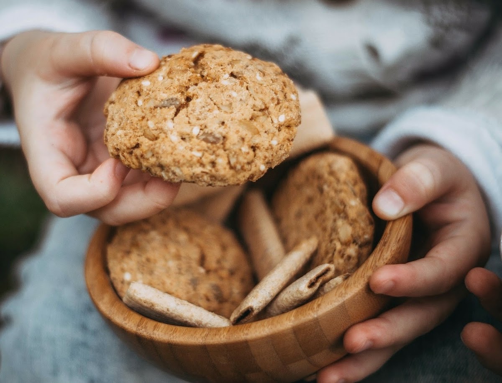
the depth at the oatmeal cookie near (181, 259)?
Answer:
approximately 11.5in
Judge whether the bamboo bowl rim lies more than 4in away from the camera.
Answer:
yes
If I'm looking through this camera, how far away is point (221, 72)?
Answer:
approximately 9.8in
